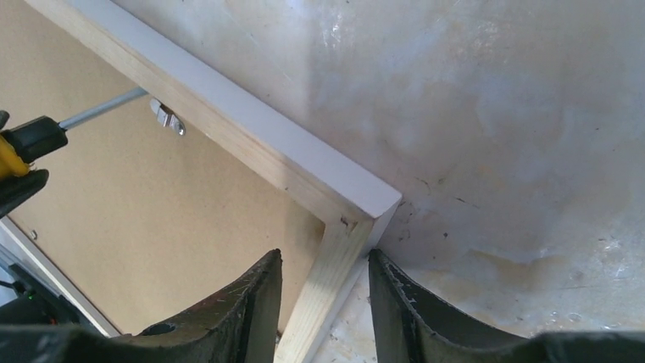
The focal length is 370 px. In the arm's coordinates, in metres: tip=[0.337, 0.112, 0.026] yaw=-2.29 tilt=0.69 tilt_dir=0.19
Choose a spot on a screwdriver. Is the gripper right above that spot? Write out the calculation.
Screwdriver: at (2, 153)
Spot straight below the gripper: (326, 256)
Offset right in the image ~ -0.091 m
Offset up in the image ~ 0.044 m
Image right, in the arm's axes = (cos(yaw), sin(yaw)) = (cos(-2.29), sin(-2.29)) = (-0.659, -0.752)
Image up, in the arm's axes = (-sin(yaw), cos(yaw)) = (0.752, -0.659)
Move = offset right * image right + offset up * image up = -0.091 * (-0.659, -0.752) + 0.044 * (0.752, -0.659) = (0.093, 0.039) m
Target = tip + move = (0.337, 0.112) + (0.093, 0.039) = (0.430, 0.151) m
Length of the move = sqrt(0.093**2 + 0.039**2) = 0.101 m
Lined up (within 0.02 m)? 0.101 >= 0.02, so no
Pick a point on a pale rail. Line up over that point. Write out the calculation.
Pale rail: at (315, 315)
Spot straight below the gripper: (326, 256)
Offset right in the image ~ -0.003 m
Offset up in the image ~ -0.031 m
Image right, in the arm's axes = (cos(yaw), sin(yaw)) = (cos(-2.29), sin(-2.29)) = (-0.659, -0.752)
Image up, in the arm's axes = (-sin(yaw), cos(yaw)) = (0.752, -0.659)
Move = offset right * image right + offset up * image up = -0.003 * (-0.659, -0.752) + (-0.031) * (0.752, -0.659) = (-0.021, 0.023) m
Target = tip + move = (0.337, 0.112) + (-0.021, 0.023) = (0.316, 0.135) m
Length of the move = sqrt((-0.021)**2 + 0.023**2) = 0.031 m
Lined up to begin with (within 0.02 m)? 0.031 >= 0.02, so no
